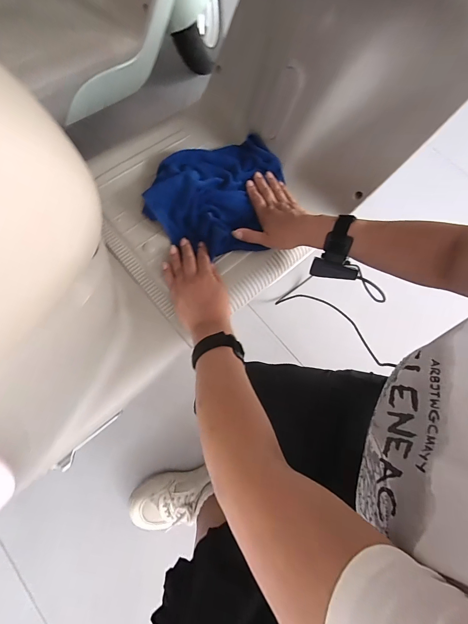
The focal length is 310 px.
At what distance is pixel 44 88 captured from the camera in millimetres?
651

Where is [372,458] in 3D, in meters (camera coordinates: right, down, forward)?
(0.117, 0.123, 0.290)

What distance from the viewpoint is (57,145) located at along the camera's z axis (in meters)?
0.238

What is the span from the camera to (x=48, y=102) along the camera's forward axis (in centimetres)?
67.6

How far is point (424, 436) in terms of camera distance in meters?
0.275

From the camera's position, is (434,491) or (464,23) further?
(464,23)

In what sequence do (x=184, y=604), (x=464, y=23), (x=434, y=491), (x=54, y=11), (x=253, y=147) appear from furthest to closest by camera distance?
(x=54, y=11), (x=253, y=147), (x=184, y=604), (x=464, y=23), (x=434, y=491)

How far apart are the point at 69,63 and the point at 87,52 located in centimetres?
4.7

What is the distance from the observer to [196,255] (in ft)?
1.608

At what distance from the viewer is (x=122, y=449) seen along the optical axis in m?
0.802

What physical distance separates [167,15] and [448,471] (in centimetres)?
110.9

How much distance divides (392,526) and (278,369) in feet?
1.186

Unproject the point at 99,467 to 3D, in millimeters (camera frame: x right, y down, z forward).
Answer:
(-335, 372, 768)

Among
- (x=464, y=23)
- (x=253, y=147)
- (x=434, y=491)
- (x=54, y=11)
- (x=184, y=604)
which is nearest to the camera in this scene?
(x=434, y=491)

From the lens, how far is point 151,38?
32.23 inches

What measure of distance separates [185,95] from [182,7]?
23.8cm

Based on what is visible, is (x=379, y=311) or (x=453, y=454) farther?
(x=379, y=311)

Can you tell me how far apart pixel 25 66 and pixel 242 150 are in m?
0.534

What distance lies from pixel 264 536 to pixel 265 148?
57.1 cm

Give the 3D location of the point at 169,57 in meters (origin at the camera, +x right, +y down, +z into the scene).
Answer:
(-0.203, -0.802, 0.895)

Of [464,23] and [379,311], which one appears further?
[379,311]

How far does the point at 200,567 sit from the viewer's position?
19.44 inches

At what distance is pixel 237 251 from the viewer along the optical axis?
20.45 inches
